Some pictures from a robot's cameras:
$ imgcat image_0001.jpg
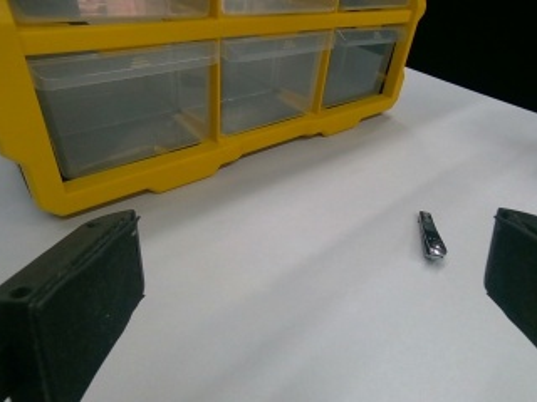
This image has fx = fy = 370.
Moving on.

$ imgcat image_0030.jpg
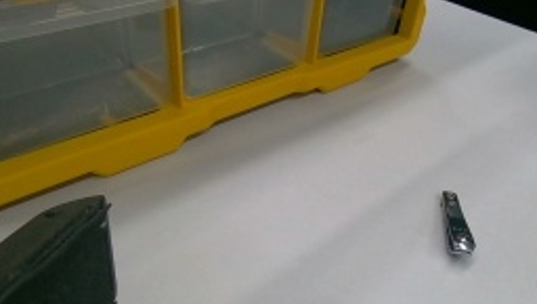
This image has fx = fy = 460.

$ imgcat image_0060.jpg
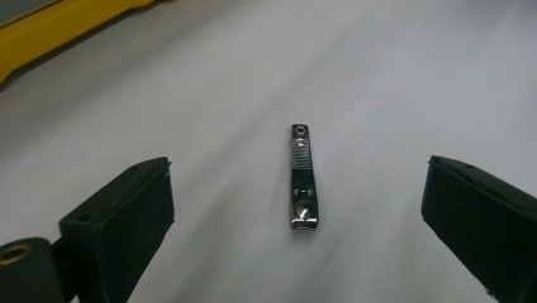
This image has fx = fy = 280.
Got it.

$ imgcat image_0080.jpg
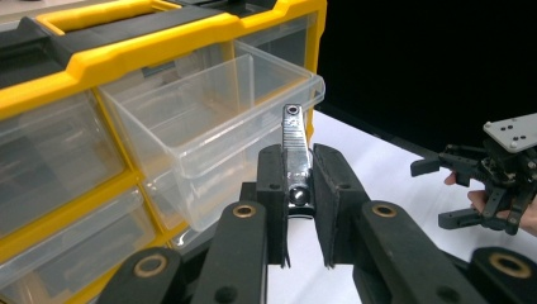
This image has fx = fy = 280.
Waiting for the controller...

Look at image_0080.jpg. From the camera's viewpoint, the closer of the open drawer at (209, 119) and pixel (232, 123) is pixel (232, 123).
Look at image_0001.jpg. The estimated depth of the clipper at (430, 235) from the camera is 26.1 cm.
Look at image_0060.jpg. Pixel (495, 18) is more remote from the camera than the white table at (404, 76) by 3.4 cm.
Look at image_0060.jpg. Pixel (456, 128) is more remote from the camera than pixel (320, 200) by 2.6 cm.
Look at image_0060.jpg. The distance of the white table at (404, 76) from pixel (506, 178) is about 8.1 cm.
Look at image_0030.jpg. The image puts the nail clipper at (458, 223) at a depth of 25.3 cm.
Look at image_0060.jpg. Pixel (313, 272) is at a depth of 11.8 cm.
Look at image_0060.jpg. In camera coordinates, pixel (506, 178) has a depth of 14.5 cm.
